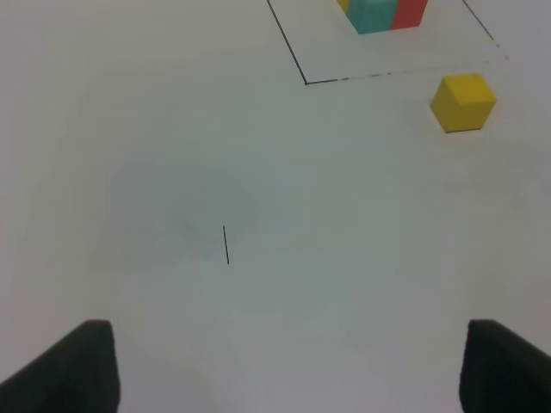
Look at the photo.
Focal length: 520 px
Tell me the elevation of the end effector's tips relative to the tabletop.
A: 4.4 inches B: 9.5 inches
B
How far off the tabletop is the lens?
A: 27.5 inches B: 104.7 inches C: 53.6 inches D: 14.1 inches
D
